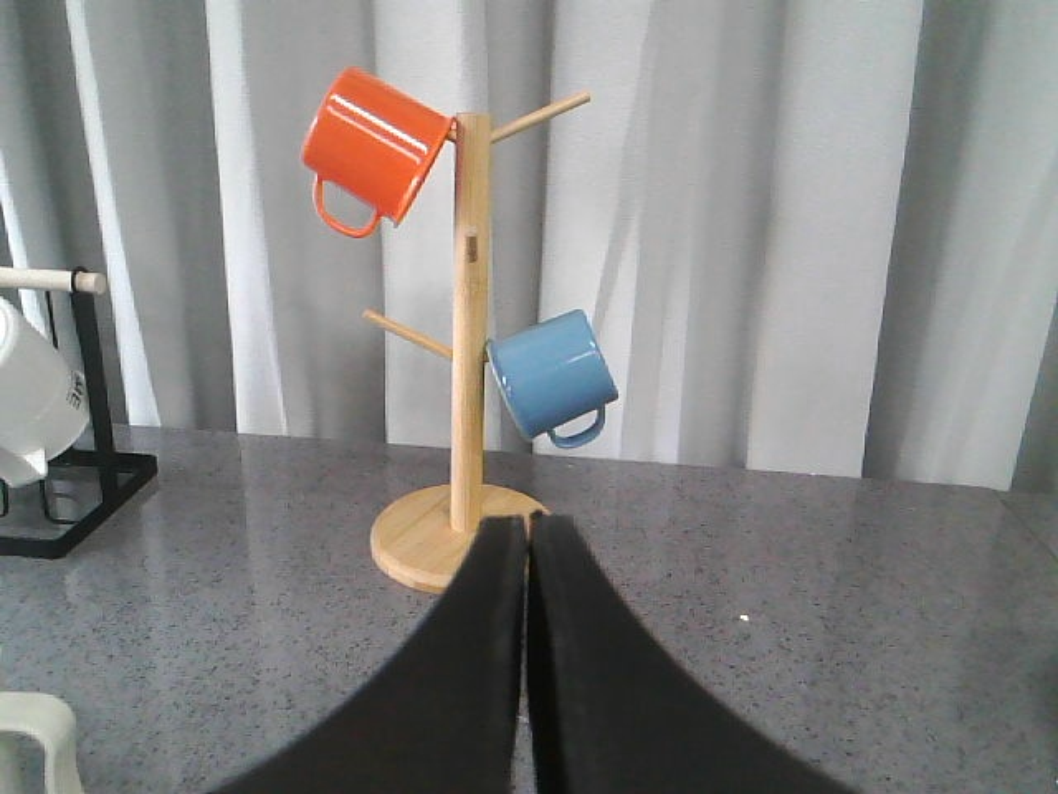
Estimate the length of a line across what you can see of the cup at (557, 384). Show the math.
True span ≈ 6.6 cm
Endpoints: (507, 404), (605, 366)
Span in the image = sqrt((605 - 507)^2 + (404 - 366)^2) = 105 px
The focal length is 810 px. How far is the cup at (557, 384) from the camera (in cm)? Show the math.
Distance from the camera = focal length * true span / span in the image = 810 * 6.6 / 105 = 50.9 cm
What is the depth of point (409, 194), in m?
0.46
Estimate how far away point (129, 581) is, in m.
0.51
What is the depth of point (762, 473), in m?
0.68
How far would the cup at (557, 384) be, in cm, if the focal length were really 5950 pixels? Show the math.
Distance from the camera = focal length * true span / span in the image = 5950 * 6.6 / 105 = 374.0 cm
